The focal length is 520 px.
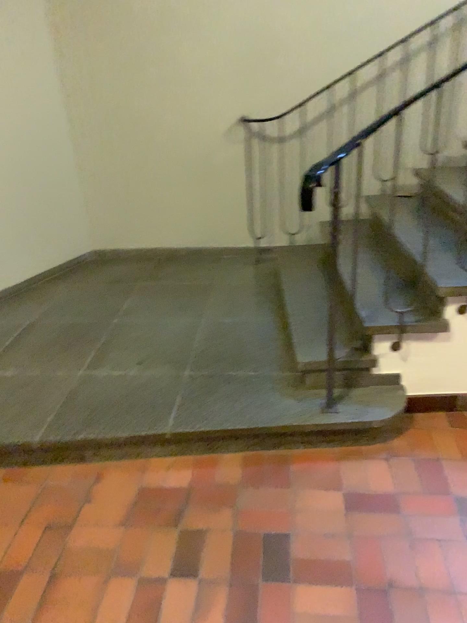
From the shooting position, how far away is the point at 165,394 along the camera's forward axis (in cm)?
243

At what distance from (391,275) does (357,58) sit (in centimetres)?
169

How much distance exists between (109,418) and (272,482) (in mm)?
767

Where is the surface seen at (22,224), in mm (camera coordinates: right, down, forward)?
(-1469, -563, 3619)

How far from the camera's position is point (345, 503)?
1964 mm

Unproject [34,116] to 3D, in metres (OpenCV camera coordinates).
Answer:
(-1.36, -1.29, 3.56)

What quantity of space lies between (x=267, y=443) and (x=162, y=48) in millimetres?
2761

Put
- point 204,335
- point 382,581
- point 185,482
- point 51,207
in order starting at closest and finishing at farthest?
point 382,581 < point 185,482 < point 204,335 < point 51,207

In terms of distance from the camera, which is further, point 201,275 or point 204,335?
point 201,275

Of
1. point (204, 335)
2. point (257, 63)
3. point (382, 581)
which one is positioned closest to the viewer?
point (382, 581)

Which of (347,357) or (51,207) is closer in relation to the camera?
(347,357)

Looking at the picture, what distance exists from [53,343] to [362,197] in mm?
2324

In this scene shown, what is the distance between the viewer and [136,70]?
143 inches

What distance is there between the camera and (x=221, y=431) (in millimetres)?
2234

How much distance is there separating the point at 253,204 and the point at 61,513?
263cm

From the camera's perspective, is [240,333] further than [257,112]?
No

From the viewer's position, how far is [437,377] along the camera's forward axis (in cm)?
239

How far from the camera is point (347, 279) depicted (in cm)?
204

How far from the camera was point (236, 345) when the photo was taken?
2797 mm

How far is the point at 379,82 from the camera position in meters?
3.51

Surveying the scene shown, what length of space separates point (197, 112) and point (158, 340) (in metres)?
1.79

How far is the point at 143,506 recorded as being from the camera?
2020 mm

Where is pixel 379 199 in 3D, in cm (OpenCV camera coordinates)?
(103, -73, 362)
